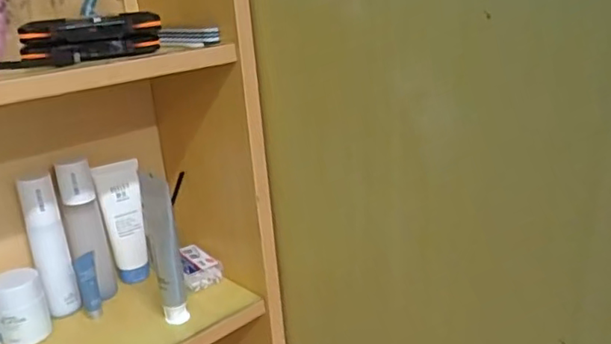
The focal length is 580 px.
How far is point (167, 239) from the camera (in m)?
0.621
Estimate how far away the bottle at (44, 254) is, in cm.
67.1
